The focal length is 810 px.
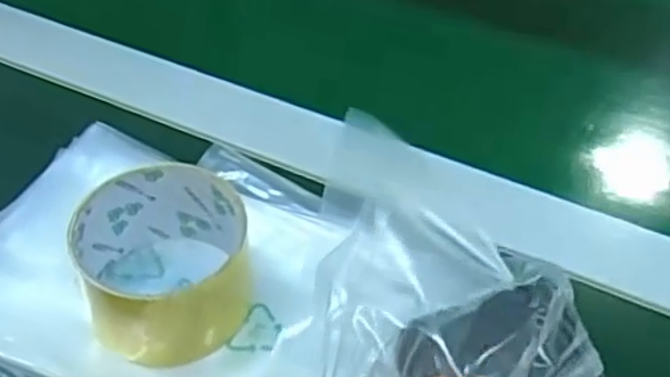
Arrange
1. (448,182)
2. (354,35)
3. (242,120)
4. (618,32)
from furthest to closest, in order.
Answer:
(354,35)
(618,32)
(242,120)
(448,182)

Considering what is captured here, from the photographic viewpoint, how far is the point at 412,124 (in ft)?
2.98

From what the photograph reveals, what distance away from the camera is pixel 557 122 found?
866 millimetres

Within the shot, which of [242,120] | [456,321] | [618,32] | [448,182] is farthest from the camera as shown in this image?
[618,32]

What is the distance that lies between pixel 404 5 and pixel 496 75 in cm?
12.2

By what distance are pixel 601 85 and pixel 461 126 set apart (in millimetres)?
150

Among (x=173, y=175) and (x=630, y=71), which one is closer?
(x=173, y=175)

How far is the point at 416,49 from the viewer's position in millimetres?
878

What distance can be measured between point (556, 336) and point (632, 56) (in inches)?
24.57

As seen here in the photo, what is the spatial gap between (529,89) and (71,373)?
60.8 centimetres

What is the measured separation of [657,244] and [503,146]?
0.43 m

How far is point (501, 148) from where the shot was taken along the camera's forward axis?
2.942ft

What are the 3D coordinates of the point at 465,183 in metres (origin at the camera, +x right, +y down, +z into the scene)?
(0.083, -0.003, 0.516)

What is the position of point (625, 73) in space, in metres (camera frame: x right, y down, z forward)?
(0.290, -0.115, 0.819)

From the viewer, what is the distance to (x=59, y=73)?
1.918ft

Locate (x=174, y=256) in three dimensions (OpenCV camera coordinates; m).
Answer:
(-0.086, 0.037, 0.434)

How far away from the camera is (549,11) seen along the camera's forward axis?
821mm

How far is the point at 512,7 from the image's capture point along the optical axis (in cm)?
83.4

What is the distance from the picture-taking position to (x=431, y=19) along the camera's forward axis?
86.3 centimetres

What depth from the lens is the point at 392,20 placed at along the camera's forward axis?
87.3cm

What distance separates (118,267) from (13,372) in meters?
0.07

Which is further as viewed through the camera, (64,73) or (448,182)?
(64,73)

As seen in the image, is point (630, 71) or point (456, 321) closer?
point (456, 321)
